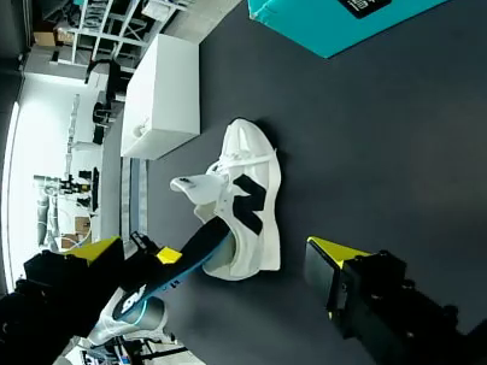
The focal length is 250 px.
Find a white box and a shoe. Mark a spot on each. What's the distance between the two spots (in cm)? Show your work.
White box: at (162, 117), depth ≈ 63.3 cm
Shoe: at (236, 190), depth ≈ 39.9 cm
Offset in the image plane ≈ 22.6 cm
Depth offset = 63.3 − 39.9 = 23.4 cm
Distance = √(offset in the image plane² + depth offset²) = √(22.6² + 23.4²) = 32.5 cm
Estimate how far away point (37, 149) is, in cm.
395.6
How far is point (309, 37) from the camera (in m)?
0.309
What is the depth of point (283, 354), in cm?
34.0
